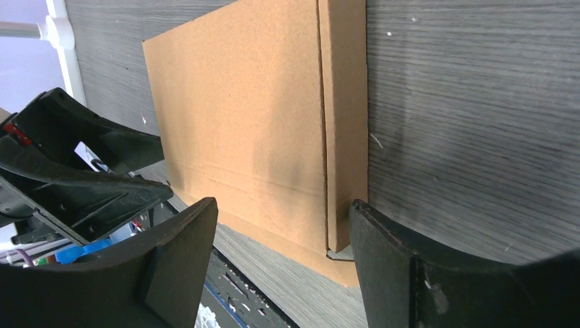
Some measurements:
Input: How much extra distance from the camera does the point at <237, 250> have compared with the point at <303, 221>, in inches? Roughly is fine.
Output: 5
